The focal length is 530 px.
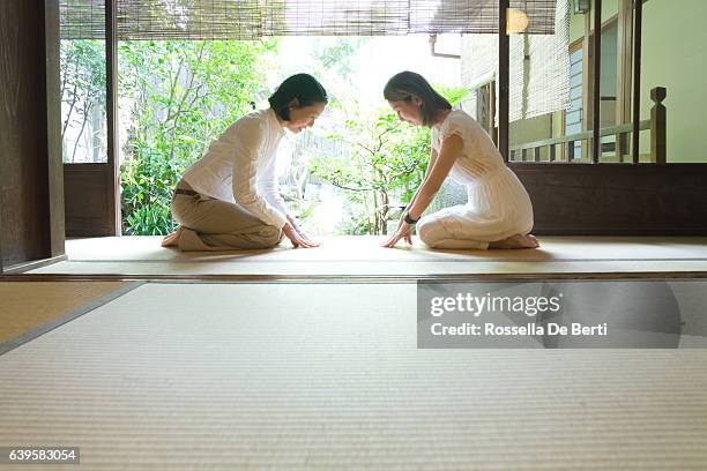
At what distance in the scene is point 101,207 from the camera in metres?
3.82

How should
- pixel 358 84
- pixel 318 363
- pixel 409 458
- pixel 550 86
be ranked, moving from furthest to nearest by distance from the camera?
pixel 358 84, pixel 550 86, pixel 318 363, pixel 409 458

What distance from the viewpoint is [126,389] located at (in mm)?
813

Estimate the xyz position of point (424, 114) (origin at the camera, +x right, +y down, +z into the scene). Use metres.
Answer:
(0.36, -0.61, 2.70)

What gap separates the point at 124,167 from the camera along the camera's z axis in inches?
172

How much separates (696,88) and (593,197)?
3.96ft

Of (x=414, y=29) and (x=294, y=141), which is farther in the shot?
(x=294, y=141)

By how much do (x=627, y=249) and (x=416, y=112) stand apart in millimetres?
1265

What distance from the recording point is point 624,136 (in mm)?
3701

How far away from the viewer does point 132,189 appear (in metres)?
4.43

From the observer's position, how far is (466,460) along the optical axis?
0.62 m

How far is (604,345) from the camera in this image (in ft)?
3.38

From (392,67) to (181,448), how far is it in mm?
4427

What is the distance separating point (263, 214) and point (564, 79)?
233cm

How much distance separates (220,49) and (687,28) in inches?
145

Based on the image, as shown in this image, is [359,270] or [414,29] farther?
[414,29]

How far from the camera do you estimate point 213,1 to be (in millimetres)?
3691

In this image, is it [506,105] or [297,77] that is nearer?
[297,77]

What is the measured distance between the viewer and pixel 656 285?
1.59 meters

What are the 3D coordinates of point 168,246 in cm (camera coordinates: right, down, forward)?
(-100, 6, 288)

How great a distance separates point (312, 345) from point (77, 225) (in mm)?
3376

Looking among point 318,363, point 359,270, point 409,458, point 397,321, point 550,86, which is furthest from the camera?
point 550,86

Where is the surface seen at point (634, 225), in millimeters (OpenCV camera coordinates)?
(1939, -68, 3670)
